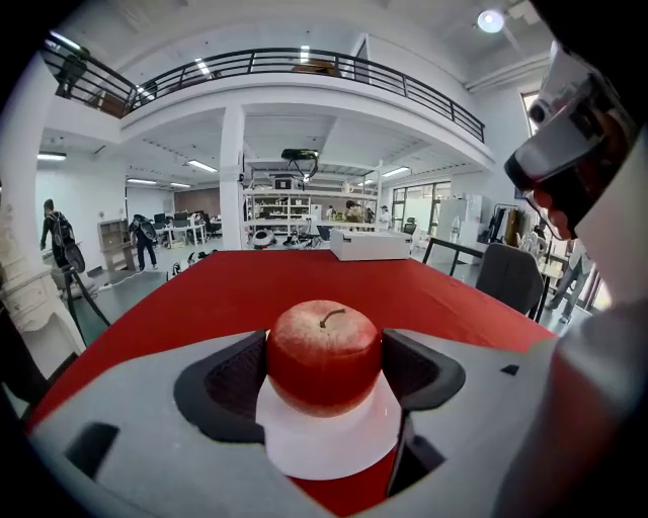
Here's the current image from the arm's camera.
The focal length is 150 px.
The photo places point <372, 225> at a depth of 2.2 m.
Of the pair point <224, 133> and point <248, 134>, the one farther out is point <248, 134>.
Point <208, 266> is at a depth of 0.4 m.
Relative to the camera, point <219, 275> sits at a depth of 0.3 m.
The camera is separated from point <352, 139> by 2.9 m.
